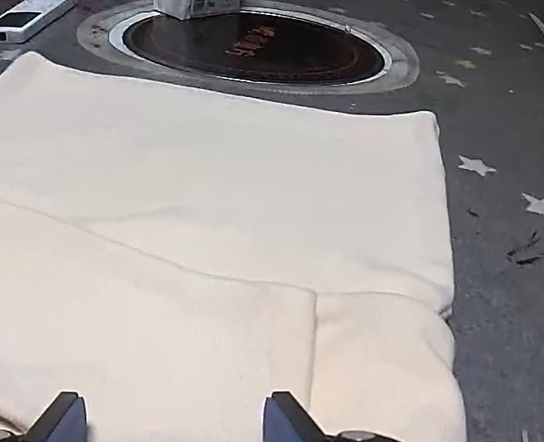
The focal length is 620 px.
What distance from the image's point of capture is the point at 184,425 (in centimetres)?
16.3

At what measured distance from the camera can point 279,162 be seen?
319 mm

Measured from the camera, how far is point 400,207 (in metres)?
0.291

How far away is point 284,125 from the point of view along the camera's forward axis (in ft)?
1.182

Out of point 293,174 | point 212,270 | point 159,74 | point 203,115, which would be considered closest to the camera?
point 212,270

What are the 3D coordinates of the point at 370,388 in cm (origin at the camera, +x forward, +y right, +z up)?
(18.2, 3.1, -5.0)

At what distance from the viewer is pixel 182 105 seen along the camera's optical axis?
368 millimetres

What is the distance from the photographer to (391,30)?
2.142 feet

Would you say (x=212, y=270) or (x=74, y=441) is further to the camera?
(x=212, y=270)

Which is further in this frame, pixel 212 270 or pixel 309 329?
pixel 212 270

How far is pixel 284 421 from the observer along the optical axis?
121 mm

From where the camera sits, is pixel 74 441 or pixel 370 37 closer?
pixel 74 441

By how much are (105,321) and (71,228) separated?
48mm

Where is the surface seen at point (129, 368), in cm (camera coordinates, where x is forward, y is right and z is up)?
(17.7, -4.2, -4.4)

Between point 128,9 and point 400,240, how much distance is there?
0.458 m

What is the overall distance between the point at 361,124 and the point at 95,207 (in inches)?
6.93

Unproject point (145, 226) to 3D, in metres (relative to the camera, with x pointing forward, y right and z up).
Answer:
(0.255, -0.053, -0.002)

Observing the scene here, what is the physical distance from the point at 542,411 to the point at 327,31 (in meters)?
0.490

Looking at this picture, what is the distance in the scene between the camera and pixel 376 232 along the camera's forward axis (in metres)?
0.271

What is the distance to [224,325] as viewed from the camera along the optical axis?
19.5 centimetres

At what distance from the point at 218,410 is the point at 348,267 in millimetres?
96

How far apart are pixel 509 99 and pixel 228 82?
0.814ft

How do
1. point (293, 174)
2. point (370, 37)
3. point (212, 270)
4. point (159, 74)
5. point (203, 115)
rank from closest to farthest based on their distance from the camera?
1. point (212, 270)
2. point (293, 174)
3. point (203, 115)
4. point (159, 74)
5. point (370, 37)
